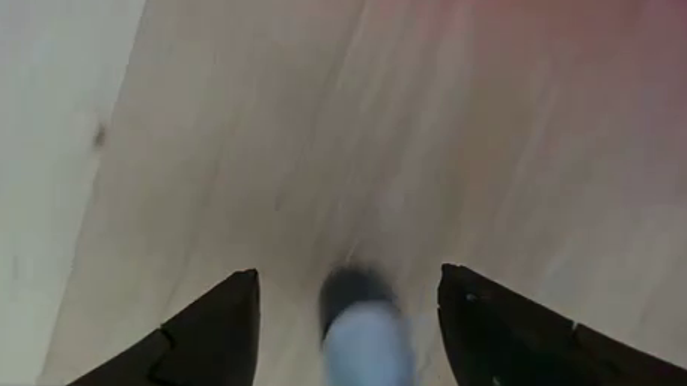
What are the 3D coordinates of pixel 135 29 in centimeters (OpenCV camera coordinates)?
(-4.8, -3.8, 10.7)

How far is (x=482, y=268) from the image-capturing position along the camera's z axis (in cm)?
12.2

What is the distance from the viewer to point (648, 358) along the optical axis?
6.8cm

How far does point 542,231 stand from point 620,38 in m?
0.046

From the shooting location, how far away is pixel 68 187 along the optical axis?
0.372 feet

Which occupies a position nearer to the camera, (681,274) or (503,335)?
(503,335)

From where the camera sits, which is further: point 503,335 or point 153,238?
point 153,238

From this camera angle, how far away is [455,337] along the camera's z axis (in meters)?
0.097

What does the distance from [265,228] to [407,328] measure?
0.044 metres

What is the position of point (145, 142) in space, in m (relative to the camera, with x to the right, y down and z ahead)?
(-0.047, -0.012, 0.112)

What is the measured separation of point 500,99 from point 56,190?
0.357 feet

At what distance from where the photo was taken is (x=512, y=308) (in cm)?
8.3

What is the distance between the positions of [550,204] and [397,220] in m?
0.036

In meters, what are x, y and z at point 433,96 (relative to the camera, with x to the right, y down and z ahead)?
(0.020, -0.022, 0.113)

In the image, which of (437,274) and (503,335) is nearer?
(503,335)

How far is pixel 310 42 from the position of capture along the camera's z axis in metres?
0.109

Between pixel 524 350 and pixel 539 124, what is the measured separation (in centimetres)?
6.0

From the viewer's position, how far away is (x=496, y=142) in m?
0.116

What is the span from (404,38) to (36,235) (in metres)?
0.102

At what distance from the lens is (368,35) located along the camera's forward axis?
0.110 m

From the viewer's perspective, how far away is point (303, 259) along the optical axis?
0.120 metres
